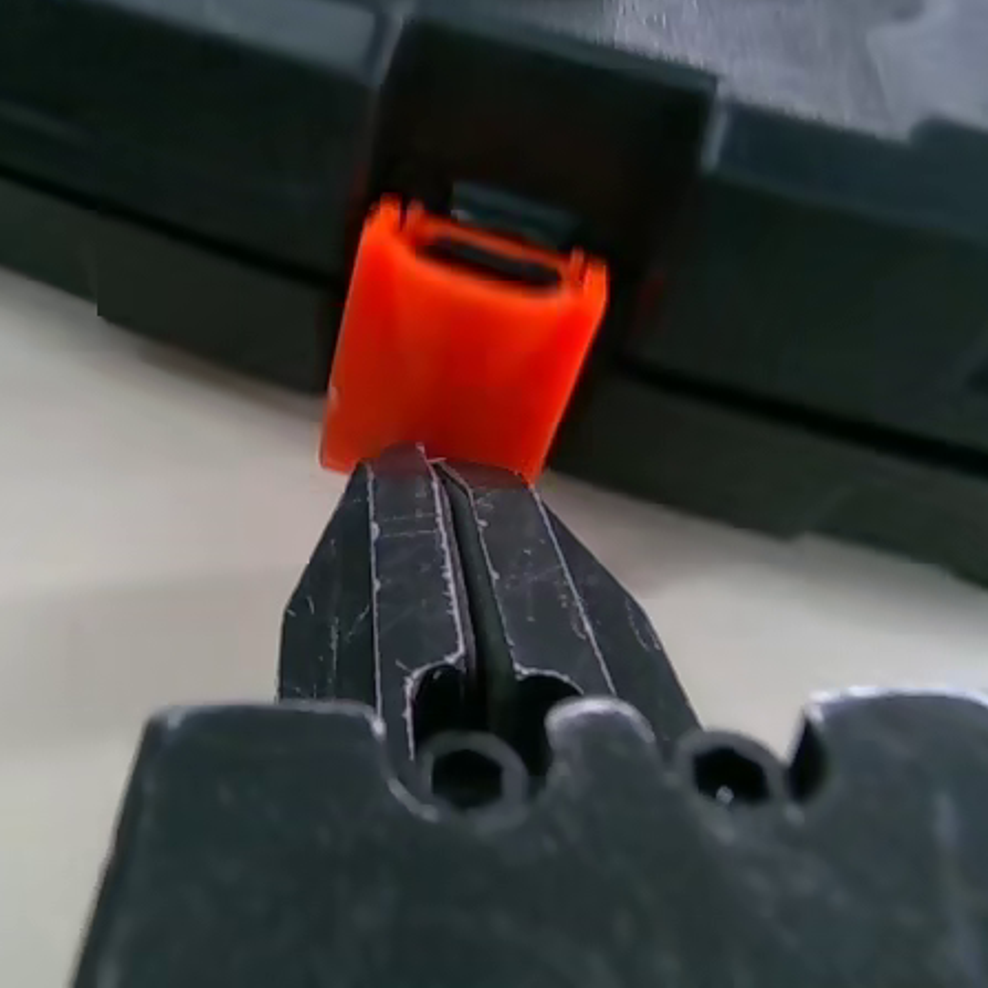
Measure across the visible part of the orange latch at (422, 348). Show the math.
Real size ≈ 2.9 cm
Opposite edges: (341, 326), (574, 390)
Size in pixels = sqrt((574 - 341)^2 + (390 - 326)^2) = 242 px
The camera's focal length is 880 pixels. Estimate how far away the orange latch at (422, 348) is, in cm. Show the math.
Depth = focal length * real size / size in pixels = 880 * 2.9 / 242 = 10.5 cm
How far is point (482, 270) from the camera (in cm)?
10.2
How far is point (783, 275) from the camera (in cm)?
10.2
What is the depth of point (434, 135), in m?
0.107
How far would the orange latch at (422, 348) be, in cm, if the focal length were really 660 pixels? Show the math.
Depth = focal length * real size / size in pixels = 660 * 2.9 / 242 = 7.9 cm
